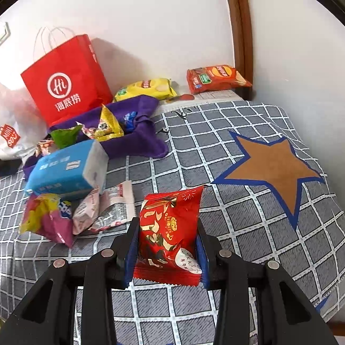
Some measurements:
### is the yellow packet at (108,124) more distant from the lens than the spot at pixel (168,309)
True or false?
True.

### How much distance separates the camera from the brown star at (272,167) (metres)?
0.212 metres.

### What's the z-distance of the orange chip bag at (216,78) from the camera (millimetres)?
427 millimetres.

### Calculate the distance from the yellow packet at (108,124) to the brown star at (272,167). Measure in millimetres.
308 millimetres.

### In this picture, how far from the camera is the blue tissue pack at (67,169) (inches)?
8.1 inches.

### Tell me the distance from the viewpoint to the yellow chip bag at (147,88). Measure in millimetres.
430 millimetres.

